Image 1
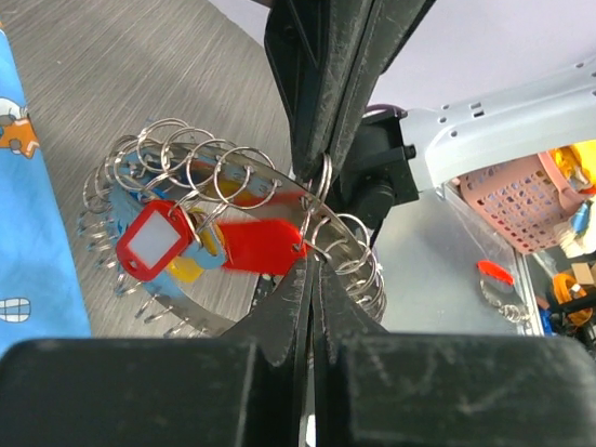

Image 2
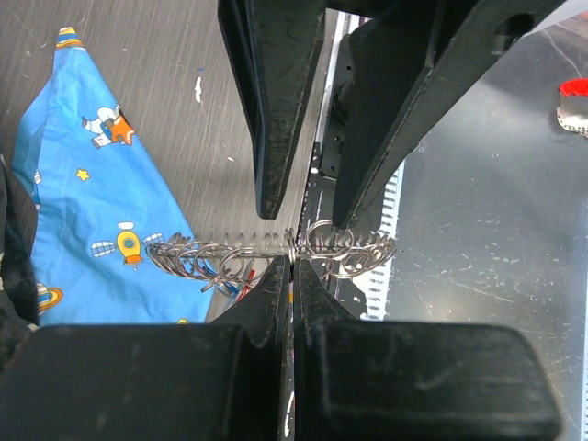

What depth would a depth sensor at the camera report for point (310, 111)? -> 464 mm.
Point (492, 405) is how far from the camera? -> 30 mm.
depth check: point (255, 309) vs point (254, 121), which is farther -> Point (254, 121).
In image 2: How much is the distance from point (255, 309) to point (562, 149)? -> 660 mm.
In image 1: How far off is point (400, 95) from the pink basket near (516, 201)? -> 298 mm.
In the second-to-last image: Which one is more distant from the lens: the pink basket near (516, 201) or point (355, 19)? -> The pink basket near (516, 201).
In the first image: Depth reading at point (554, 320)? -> 2937 mm.
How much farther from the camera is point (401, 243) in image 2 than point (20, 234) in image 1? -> 193 mm.
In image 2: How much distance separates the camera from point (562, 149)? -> 565 mm.
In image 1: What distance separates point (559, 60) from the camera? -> 590 mm.
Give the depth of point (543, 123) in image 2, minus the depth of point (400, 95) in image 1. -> -119 mm.
